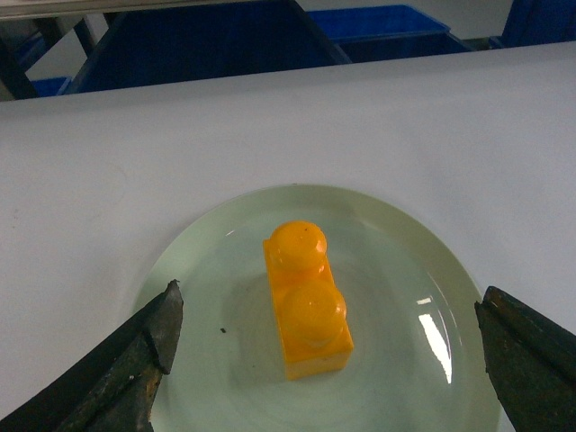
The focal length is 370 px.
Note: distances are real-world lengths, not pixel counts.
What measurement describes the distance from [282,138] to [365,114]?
7.9cm

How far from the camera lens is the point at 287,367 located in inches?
6.29

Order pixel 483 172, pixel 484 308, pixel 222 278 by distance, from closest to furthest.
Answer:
pixel 484 308
pixel 222 278
pixel 483 172

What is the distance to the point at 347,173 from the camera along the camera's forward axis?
27.2 cm

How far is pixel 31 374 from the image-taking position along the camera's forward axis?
7.30 inches

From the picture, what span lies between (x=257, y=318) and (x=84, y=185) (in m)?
0.168

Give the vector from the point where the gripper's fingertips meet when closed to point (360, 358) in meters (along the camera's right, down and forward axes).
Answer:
(0.024, 0.047, 0.087)

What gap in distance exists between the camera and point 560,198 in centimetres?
25.9

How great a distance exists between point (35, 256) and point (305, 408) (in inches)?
7.49

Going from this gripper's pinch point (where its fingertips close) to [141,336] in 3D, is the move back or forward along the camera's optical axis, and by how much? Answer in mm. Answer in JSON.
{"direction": "back", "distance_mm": 21}

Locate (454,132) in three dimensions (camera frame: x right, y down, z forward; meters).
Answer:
(0.132, -0.077, 0.302)

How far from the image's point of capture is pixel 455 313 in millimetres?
196

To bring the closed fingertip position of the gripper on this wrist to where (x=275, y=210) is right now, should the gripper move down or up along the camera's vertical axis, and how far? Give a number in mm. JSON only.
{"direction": "up", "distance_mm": 32}

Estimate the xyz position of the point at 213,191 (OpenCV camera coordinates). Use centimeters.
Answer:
(-5.9, -2.4, 25.9)

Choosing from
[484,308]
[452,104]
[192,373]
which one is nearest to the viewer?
[484,308]

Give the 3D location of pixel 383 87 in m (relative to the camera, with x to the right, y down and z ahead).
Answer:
(0.082, -0.129, 0.340)

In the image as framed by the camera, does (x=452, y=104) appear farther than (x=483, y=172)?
Yes

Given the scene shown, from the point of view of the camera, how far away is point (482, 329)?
0.102 m

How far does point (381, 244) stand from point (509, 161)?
14.1 cm

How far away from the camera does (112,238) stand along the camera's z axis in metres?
0.235

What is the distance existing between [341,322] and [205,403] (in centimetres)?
8.1

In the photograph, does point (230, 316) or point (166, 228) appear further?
point (166, 228)

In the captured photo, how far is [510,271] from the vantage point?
223mm

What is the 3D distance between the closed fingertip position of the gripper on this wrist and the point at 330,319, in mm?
49

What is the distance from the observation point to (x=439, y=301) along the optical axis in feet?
0.669

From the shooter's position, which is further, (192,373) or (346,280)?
(346,280)

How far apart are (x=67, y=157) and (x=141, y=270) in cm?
13.2
